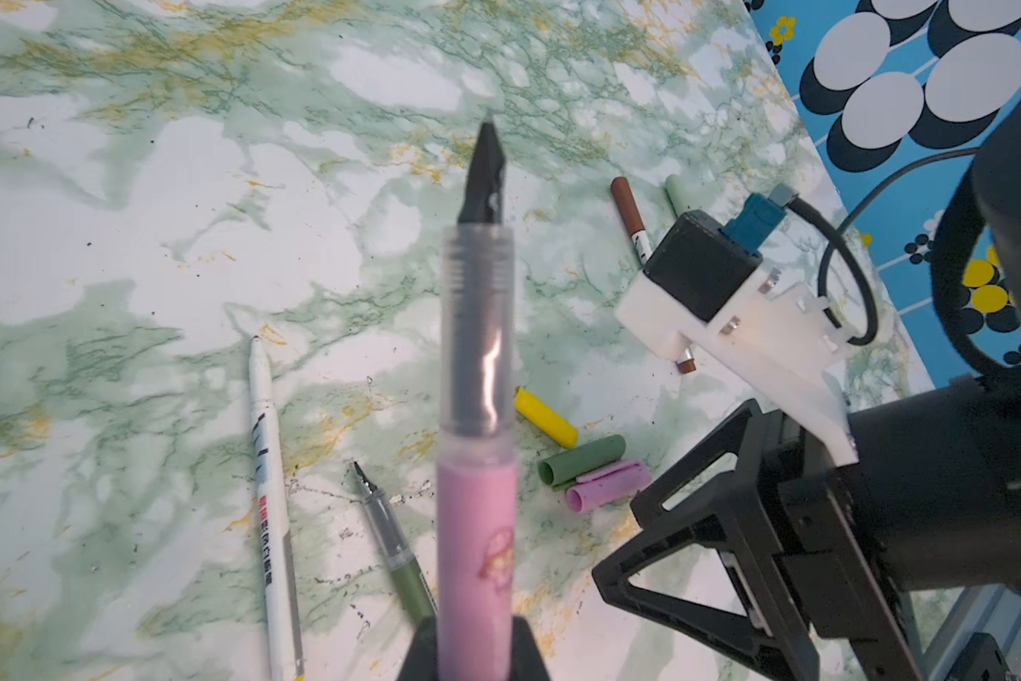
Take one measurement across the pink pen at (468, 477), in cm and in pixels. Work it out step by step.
Physical size ≈ 1.1 cm
Edges: (437, 477), (517, 477)
Size in pixels = 517 - 437 = 80 px
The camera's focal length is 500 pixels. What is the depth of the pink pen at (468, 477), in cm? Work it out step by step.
Distance = focal length × physical size / size in pixels = 500 × 1.1 / 80 = 6.9 cm
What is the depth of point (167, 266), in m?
0.207
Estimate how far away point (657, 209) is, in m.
0.392
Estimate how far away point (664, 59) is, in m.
0.478
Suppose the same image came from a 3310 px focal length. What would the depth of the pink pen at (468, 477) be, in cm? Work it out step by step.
Distance = focal length × physical size / size in pixels = 3310 × 1.1 / 80 = 45.5 cm
